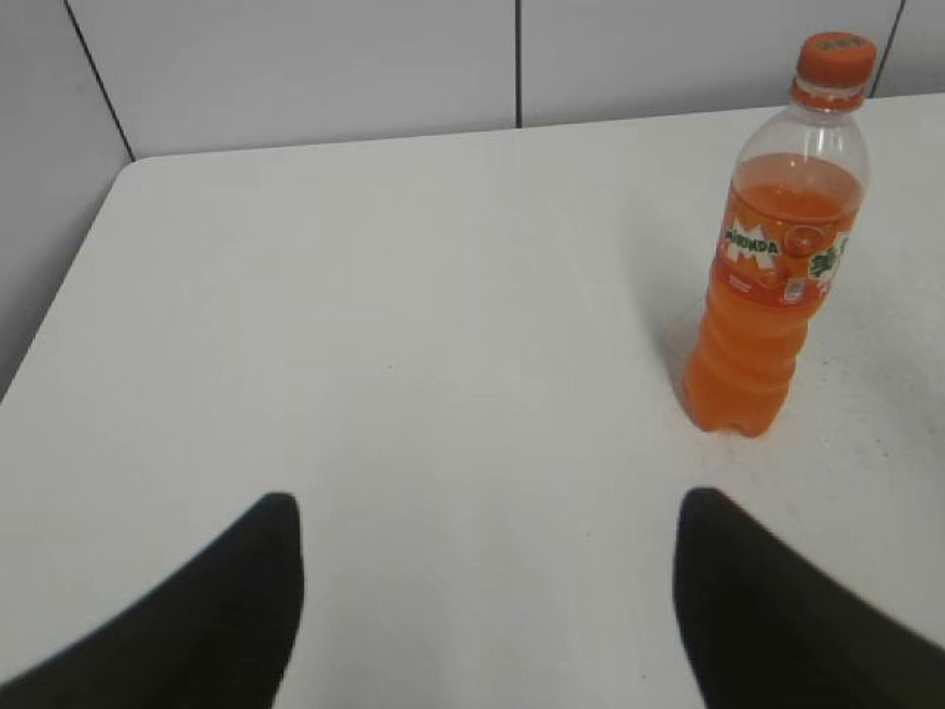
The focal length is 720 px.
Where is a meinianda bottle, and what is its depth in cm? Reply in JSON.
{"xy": [771, 281], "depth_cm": 36.9}
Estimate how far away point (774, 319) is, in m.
0.385
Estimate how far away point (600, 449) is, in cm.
44.4
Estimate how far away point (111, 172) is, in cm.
71.9
